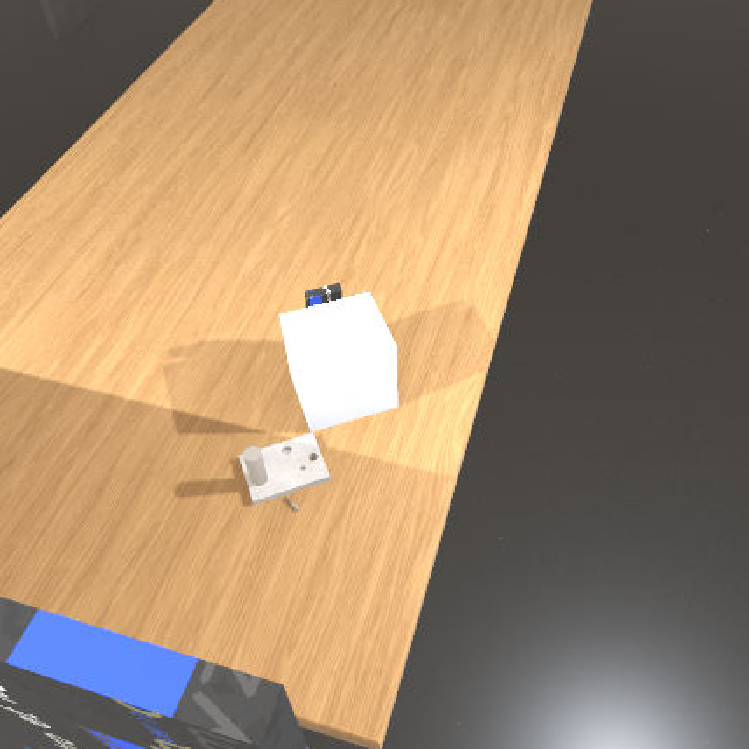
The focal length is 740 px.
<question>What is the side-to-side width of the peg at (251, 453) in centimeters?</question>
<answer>2.0</answer>
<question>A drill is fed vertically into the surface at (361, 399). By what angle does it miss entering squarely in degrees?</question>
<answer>90</answer>
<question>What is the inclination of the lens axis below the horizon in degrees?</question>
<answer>50</answer>
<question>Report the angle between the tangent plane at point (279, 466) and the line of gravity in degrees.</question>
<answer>90</answer>
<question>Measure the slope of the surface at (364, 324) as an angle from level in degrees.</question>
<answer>0</answer>
